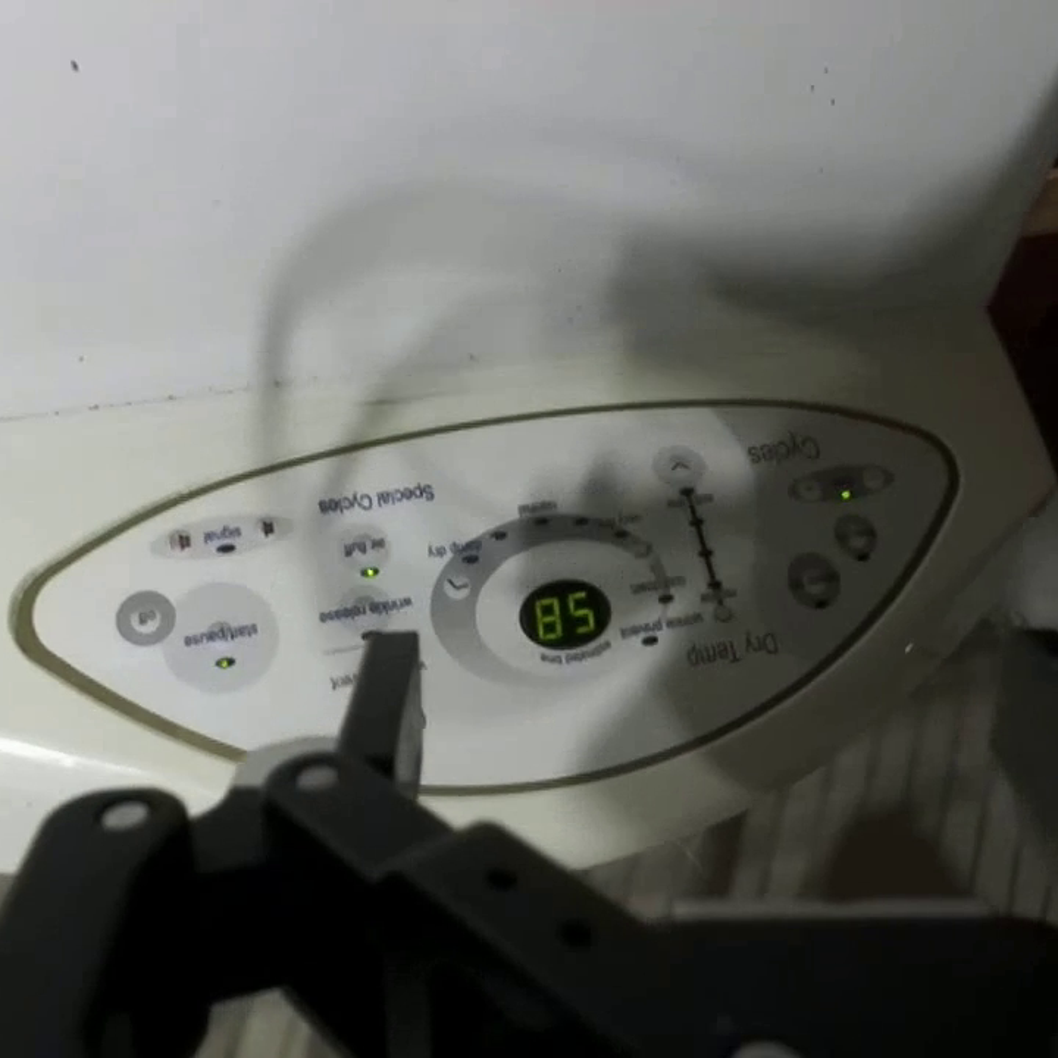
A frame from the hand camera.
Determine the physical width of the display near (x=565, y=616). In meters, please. 0.032 m
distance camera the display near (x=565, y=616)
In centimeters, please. 38.3 cm
